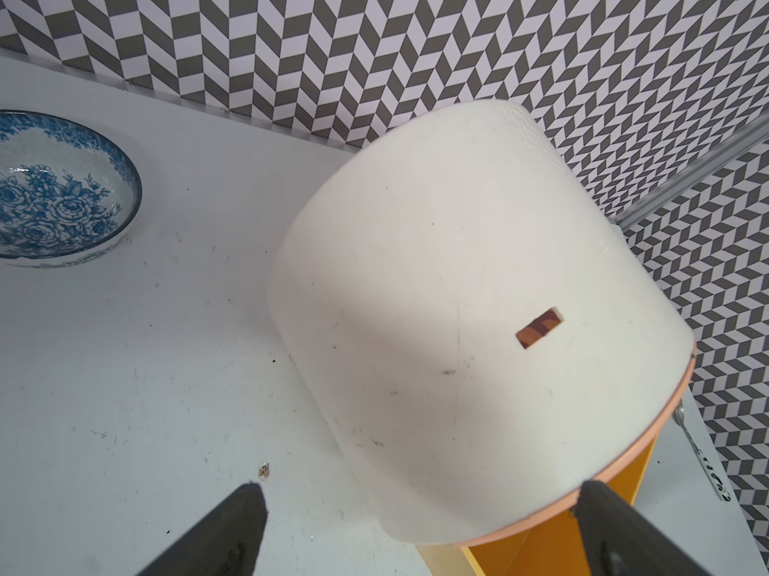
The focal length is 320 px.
> The blue-and-white bowl at pixel column 25, row 188 — how much sideways and how much up or down to line up, in millimetres? Roughly is fine. Write numbers in words.
left: three hundred five millimetres, then up: forty-eight millimetres
> would 300 millimetres of forward travel leave the gripper short of the blue-and-white bowl at pixel column 25, row 188
Return a boolean.
false
